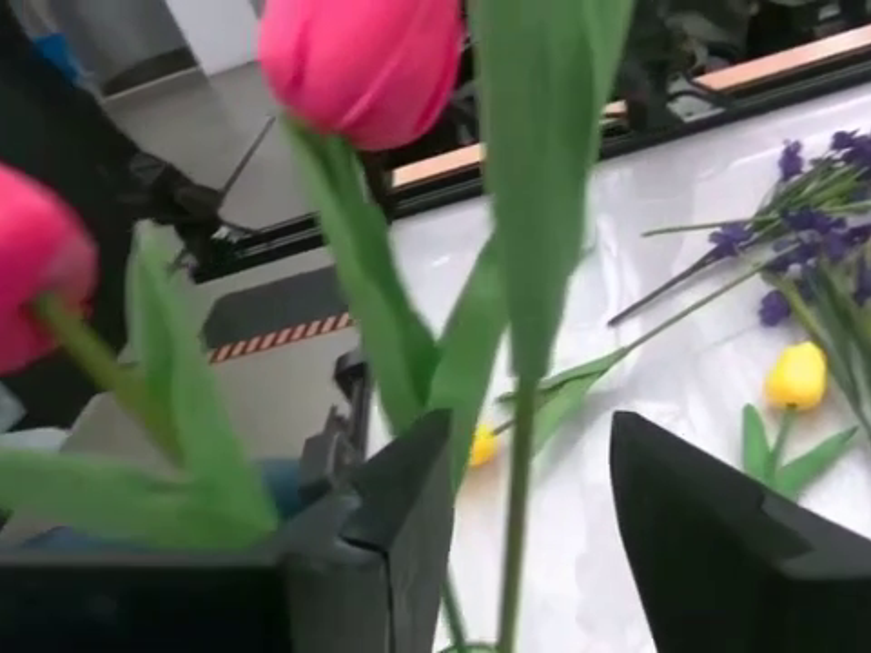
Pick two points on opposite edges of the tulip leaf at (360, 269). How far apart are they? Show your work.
Real size ≈ 1.2 cm
Opposite edges: (337, 277), (392, 258)
Apparent size = √((392 - 337)² + (277 - 258)²) = 58 px
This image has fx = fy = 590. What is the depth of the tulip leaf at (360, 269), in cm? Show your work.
Distance = focal length · real size / apparent size = 590 · 1.2 / 58 = 12.2 cm
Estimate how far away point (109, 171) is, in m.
0.68
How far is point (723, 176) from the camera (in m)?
0.63
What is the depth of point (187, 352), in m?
0.11
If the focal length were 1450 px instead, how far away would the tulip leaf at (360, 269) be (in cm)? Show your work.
Distance = focal length · real size / apparent size = 1450 · 1.2 / 58 = 30.0 cm
